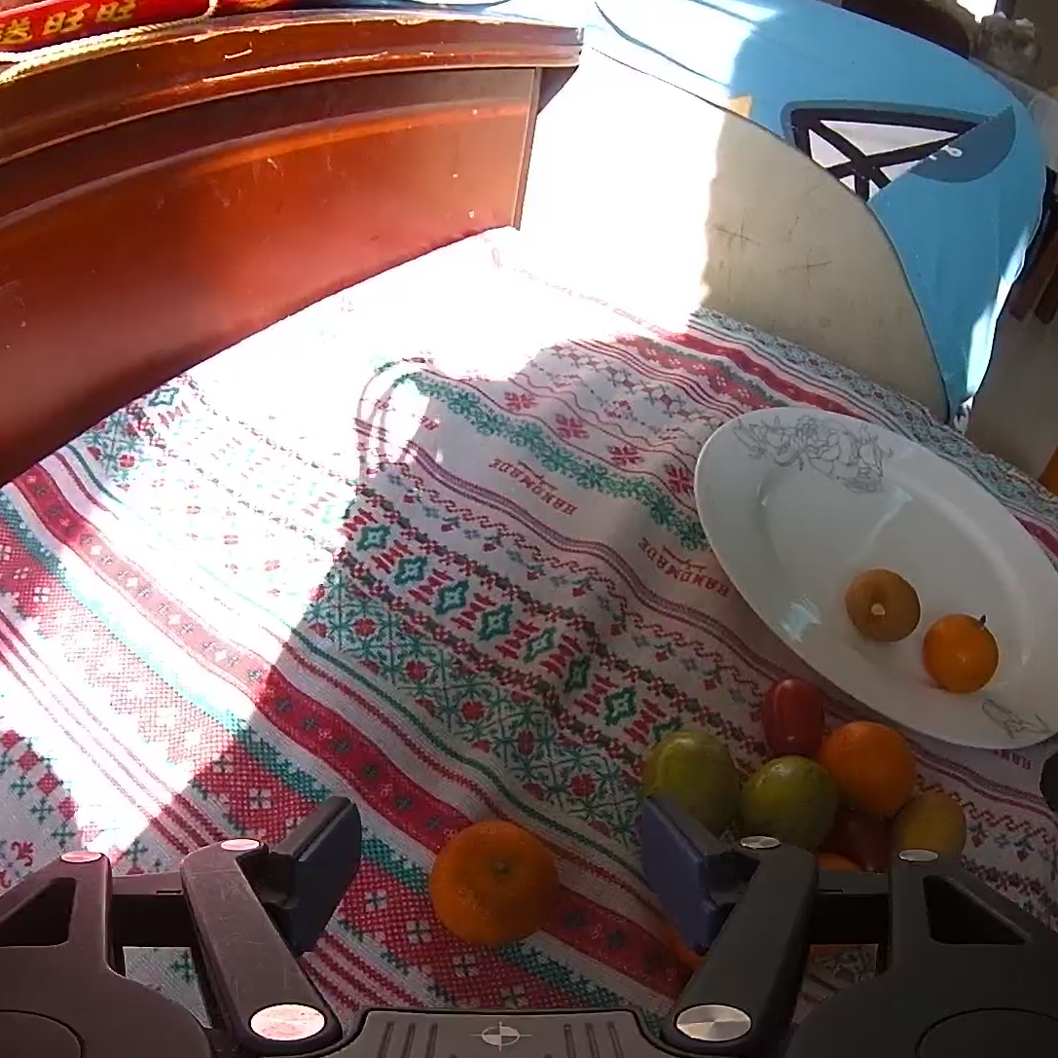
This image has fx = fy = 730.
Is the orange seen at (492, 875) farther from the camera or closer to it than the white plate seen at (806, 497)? Closer.
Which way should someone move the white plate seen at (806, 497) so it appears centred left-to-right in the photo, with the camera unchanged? Left.
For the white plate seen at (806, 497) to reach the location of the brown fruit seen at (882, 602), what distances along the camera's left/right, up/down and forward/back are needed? Right 0 mm, down 51 mm and back 68 mm.
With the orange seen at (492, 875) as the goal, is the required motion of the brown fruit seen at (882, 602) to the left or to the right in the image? Left.
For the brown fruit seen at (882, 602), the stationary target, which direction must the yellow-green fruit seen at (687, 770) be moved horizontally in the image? Right.
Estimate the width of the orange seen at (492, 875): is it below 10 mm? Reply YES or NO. NO.
